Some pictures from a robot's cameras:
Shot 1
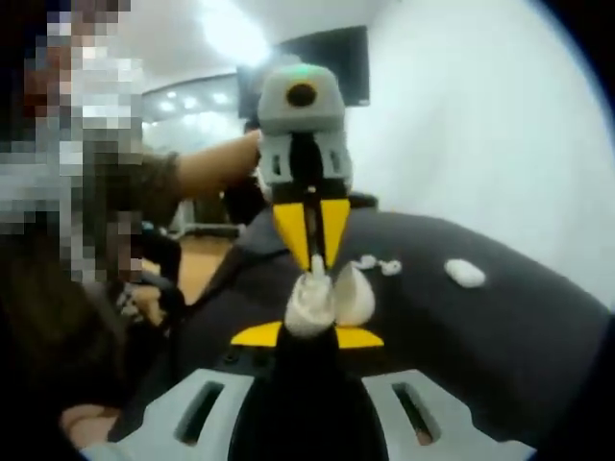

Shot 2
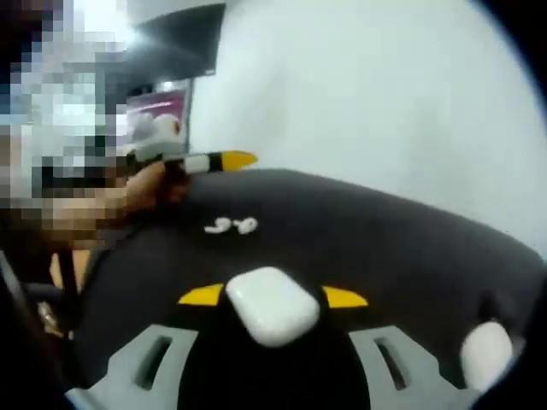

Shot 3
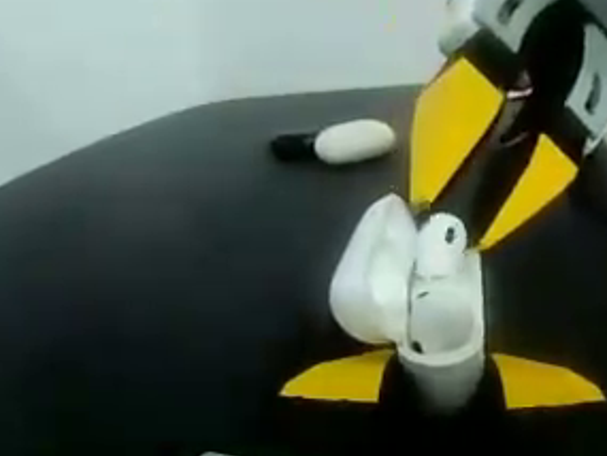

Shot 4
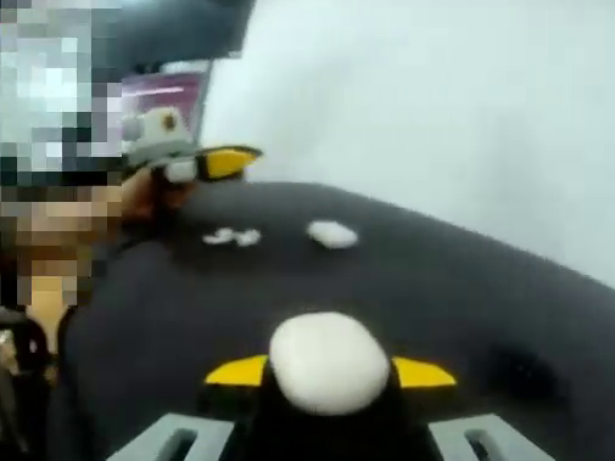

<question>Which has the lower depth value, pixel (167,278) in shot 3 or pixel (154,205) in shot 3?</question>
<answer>pixel (167,278) in shot 3</answer>
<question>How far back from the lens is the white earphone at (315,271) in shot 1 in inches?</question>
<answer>4.9</answer>
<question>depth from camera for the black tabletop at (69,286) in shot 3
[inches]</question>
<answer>9.0</answer>
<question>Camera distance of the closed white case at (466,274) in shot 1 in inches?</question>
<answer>7.3</answer>
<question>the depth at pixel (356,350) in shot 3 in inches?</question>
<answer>5.8</answer>
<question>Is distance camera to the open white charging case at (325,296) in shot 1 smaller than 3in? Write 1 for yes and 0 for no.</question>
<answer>0</answer>
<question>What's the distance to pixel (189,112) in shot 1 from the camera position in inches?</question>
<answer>90.3</answer>
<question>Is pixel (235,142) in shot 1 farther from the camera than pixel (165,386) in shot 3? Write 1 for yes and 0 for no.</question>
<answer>1</answer>
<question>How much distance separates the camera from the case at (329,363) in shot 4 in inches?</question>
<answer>3.4</answer>
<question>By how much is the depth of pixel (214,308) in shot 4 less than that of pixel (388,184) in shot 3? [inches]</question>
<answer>4.5</answer>
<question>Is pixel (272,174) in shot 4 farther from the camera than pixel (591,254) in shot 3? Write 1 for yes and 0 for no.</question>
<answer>1</answer>
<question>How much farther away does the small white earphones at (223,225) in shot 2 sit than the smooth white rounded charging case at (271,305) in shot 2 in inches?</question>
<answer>4.8</answer>
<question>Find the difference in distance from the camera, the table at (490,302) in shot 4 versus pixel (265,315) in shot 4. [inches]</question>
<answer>1.1</answer>
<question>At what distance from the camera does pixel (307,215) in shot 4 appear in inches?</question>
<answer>17.6</answer>
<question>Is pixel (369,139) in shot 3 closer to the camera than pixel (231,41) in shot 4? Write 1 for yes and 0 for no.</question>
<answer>1</answer>
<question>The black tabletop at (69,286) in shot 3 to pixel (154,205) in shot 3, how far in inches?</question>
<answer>4.5</answer>
